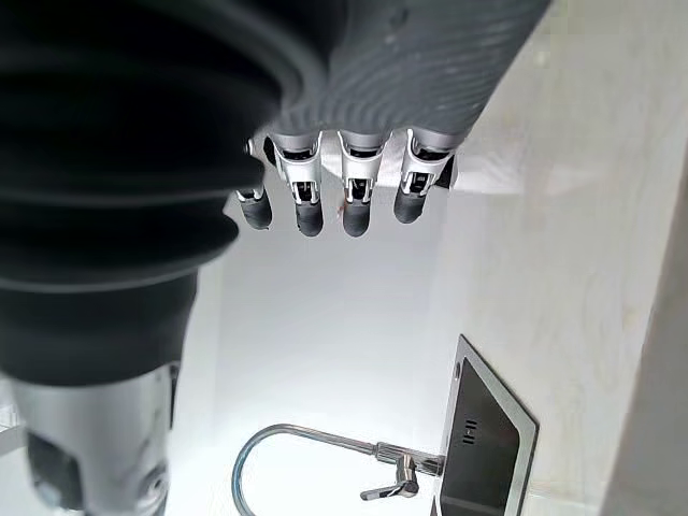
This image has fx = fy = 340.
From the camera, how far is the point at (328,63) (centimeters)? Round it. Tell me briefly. Relative to the camera, the point at (328,63) sits at a depth of 8 centimeters.
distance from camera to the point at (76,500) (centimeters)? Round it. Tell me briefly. The range from the camera to the point at (76,500) is 7 centimeters.
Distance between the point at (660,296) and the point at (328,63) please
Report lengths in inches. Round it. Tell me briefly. As the crow flies, the point at (660,296) to the point at (328,63) is 6 inches.
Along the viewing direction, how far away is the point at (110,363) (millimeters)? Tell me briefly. Along the camera's viewing axis, the point at (110,363) is 63 millimeters out.
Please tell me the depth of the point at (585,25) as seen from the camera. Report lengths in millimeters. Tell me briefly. The estimated depth of the point at (585,25) from the camera is 179 millimeters.
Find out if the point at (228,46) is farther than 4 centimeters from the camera Yes
